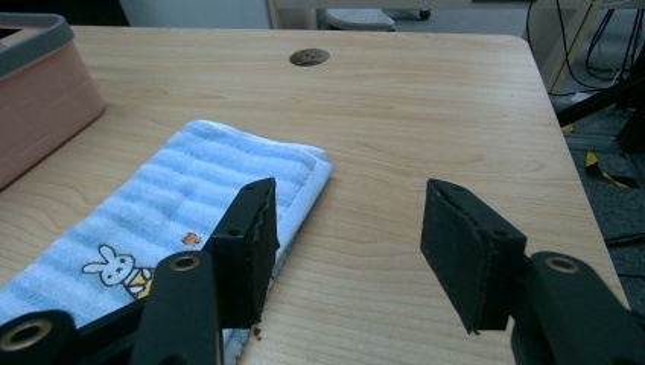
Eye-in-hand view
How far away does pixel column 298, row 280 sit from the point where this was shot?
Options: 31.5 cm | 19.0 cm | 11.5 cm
19.0 cm
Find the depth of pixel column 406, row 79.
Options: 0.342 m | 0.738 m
0.342 m
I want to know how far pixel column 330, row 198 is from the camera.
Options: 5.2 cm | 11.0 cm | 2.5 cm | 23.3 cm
23.3 cm
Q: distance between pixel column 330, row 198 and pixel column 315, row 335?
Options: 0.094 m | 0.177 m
0.094 m
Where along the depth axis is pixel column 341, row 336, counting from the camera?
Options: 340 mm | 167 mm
167 mm
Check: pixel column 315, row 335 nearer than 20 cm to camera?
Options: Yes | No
Yes
